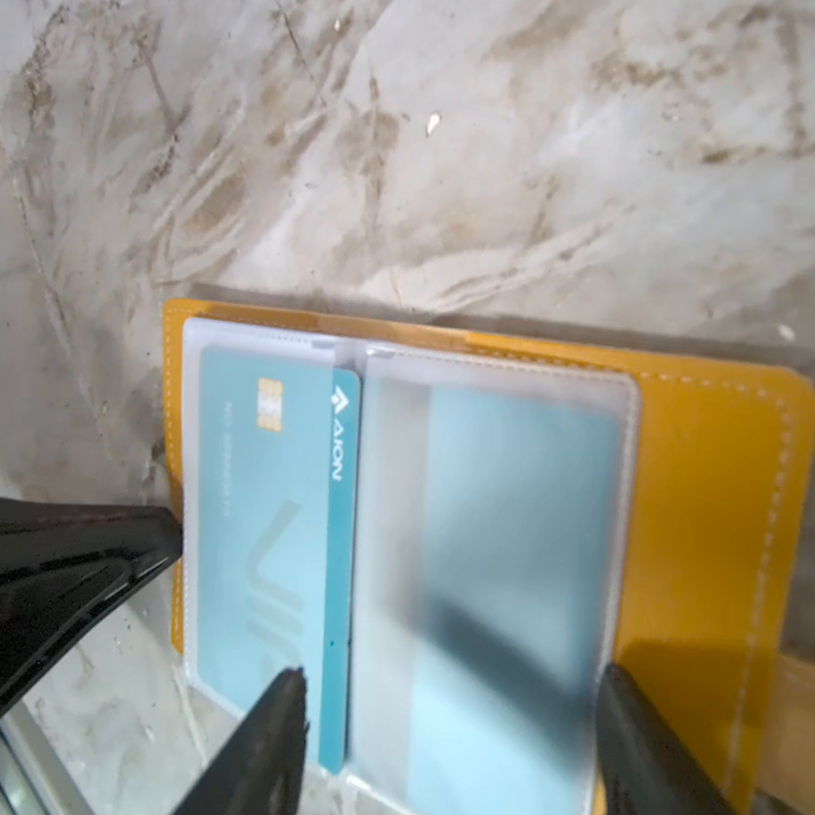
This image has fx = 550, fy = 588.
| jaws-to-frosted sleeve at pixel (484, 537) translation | Right 0.7 cm / up 1.9 cm / forward 1.6 cm. |
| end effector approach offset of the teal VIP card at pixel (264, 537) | 4.0 cm. |
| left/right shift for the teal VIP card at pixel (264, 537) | Left 4.3 cm. |
